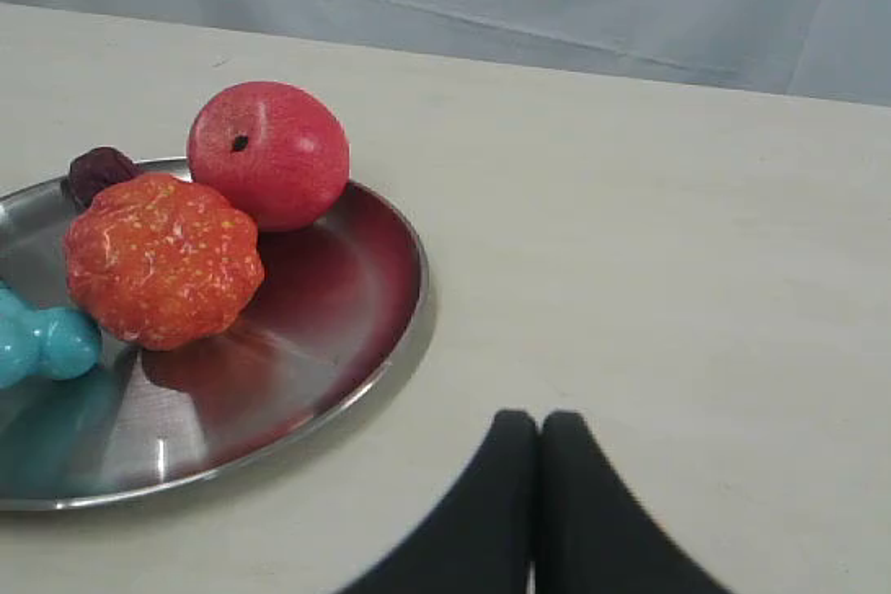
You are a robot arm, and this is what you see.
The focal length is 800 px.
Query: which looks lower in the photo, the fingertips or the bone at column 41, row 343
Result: The fingertips are lower in the photo.
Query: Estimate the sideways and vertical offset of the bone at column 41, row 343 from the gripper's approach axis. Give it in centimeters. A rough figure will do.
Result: To line the gripper up with the bone at column 41, row 343 in its own frame, it should move 21 cm to the left and 8 cm down.
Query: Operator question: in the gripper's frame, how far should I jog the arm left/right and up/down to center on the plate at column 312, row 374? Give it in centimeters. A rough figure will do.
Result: Move 10 cm to the left and 11 cm down.
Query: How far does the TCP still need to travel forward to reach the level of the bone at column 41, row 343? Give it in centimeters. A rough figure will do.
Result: Around 22 cm forward.
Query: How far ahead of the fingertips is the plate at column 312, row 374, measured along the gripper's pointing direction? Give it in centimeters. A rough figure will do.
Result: 23 cm or so.
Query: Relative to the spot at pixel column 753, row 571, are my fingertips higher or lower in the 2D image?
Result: In the 2D image, the fingertips appear higher than the spot at pixel column 753, row 571.
